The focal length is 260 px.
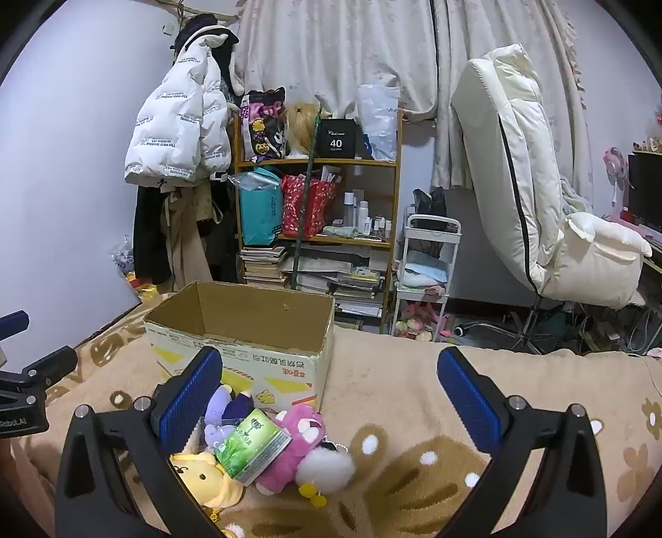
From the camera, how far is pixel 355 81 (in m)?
0.897

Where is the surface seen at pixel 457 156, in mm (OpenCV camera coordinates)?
(548, -510, 915)

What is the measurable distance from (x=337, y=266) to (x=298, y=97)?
0.845 m

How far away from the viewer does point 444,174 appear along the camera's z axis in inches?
38.63

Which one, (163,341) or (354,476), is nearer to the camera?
(354,476)

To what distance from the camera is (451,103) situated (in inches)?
33.19

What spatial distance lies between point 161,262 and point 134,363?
0.824 metres

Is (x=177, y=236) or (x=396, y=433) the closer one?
(x=396, y=433)

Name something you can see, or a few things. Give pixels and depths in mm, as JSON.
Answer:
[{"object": "white fluffy pom-pom", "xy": [327, 467], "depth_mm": 199}]

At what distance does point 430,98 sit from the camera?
0.848 meters

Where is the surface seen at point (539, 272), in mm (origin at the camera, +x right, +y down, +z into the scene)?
(593, -5, 544)

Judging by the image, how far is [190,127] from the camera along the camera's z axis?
0.715 metres

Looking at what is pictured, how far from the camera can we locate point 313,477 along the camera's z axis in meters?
0.191

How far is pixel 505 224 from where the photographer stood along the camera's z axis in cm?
61.5

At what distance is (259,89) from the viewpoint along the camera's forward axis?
3.303 ft

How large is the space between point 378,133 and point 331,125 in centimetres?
18.8

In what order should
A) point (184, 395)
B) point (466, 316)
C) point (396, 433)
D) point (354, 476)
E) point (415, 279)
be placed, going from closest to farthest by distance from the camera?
point (184, 395)
point (354, 476)
point (396, 433)
point (415, 279)
point (466, 316)

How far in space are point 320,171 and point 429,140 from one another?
1.873ft
